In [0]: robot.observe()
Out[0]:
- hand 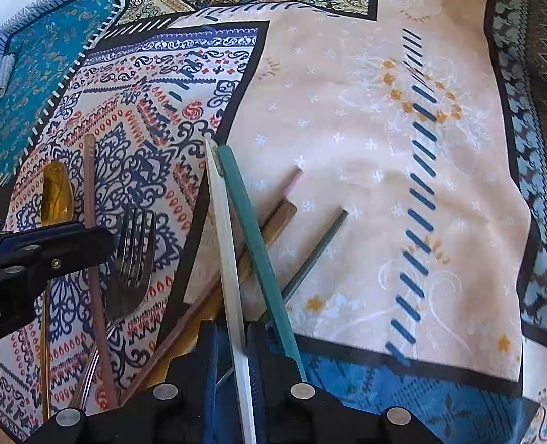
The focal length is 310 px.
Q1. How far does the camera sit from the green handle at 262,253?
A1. About 12.9 cm

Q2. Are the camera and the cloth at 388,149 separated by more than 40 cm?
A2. Nope

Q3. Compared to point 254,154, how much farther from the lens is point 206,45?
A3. About 4.0 cm

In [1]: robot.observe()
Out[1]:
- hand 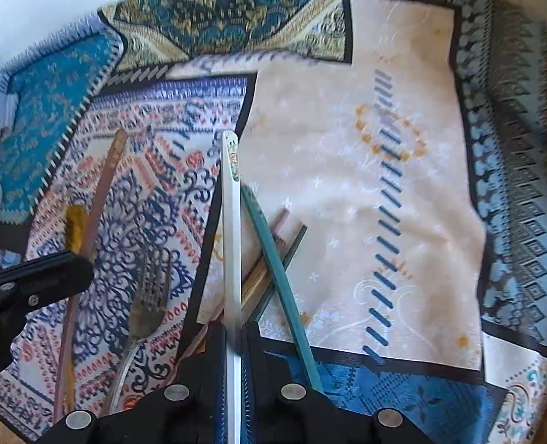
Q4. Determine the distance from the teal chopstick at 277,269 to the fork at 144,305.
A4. About 8.4 cm

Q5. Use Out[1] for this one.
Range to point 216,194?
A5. About 19.3 cm

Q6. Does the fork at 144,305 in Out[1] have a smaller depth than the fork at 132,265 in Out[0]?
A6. Nope

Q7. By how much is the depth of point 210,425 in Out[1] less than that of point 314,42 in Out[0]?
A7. 11.5 cm

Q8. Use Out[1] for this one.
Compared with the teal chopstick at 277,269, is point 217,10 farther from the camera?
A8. Yep

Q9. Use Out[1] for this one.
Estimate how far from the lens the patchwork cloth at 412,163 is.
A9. About 18.4 cm

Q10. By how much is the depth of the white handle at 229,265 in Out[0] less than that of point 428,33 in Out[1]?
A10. 7.6 cm

